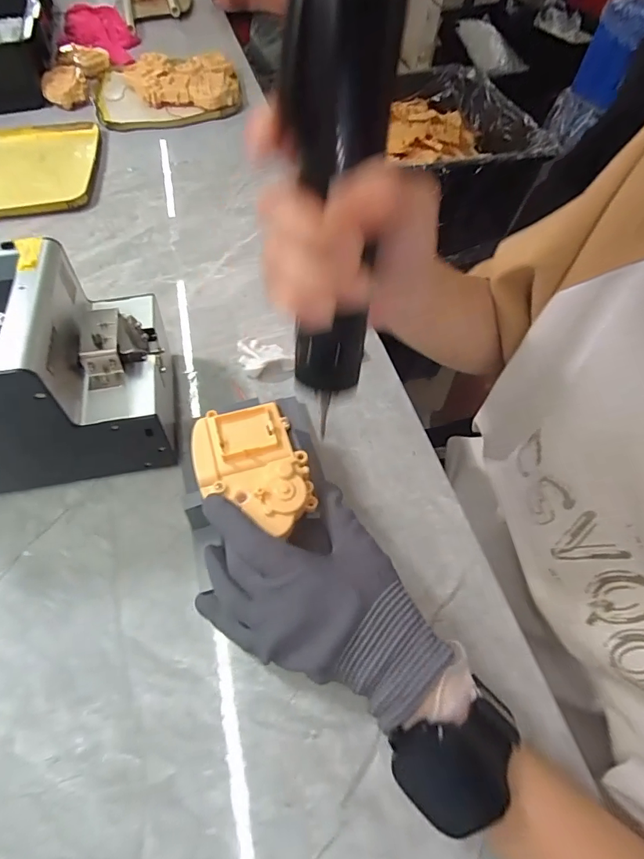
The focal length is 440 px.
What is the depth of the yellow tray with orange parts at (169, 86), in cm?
76.6
